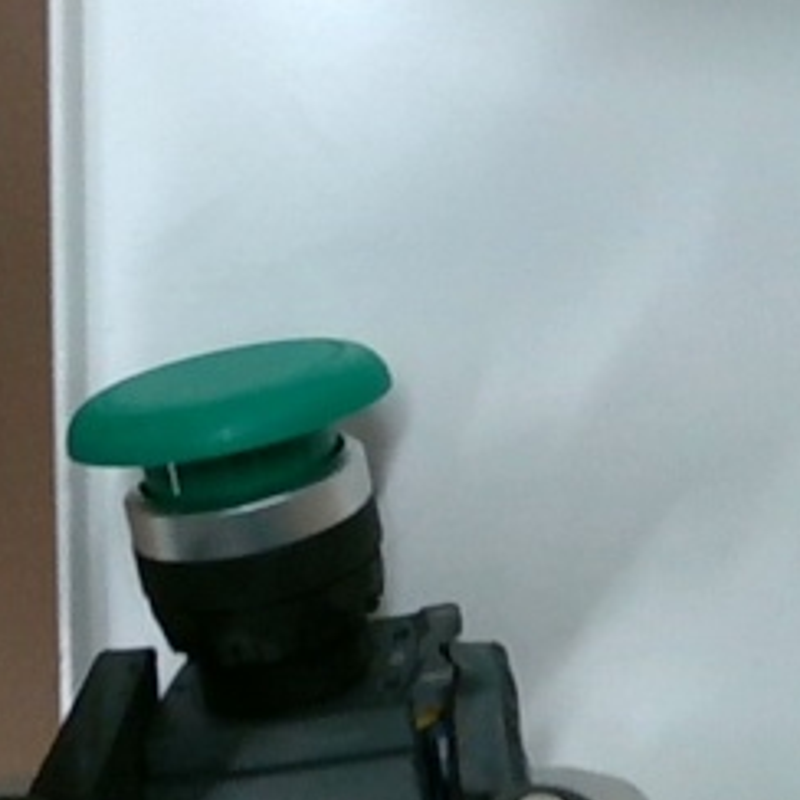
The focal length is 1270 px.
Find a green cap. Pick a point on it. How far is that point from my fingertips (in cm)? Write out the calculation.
Where the fingertips would meet: pixel (298, 713), depth: about 16.4 cm
Green cap: pixel (224, 427), depth: about 14.1 cm
Forward = object depth - fingertip depth = 14.1 - 16.4 = -2.3 cm
Right of the fingertips: about -0.7 cm
Down from the fingertips: about -4.0 cm
Total distance = sqrt(forward^2 + right^2 + down^2) = sqrt((-2.3)^2 + (-0.7)^2 + (-4.0)^2) = 4.7 cm
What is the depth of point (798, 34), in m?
0.176
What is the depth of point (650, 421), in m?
0.187
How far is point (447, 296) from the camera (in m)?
0.186
